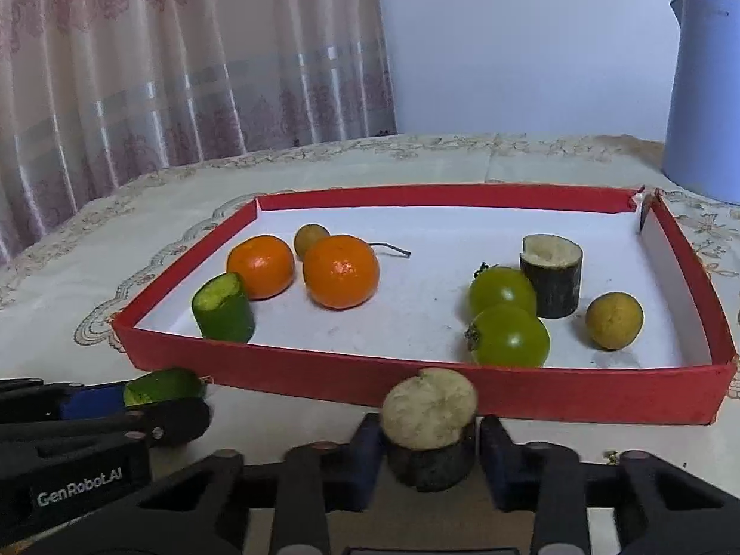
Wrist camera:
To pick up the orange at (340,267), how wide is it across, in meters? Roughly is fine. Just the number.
0.04
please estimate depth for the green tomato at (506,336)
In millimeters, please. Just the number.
184
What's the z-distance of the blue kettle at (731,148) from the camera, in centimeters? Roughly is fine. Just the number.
36
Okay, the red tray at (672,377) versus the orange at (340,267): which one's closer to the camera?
red tray
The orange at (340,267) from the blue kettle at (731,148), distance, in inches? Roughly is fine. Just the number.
16
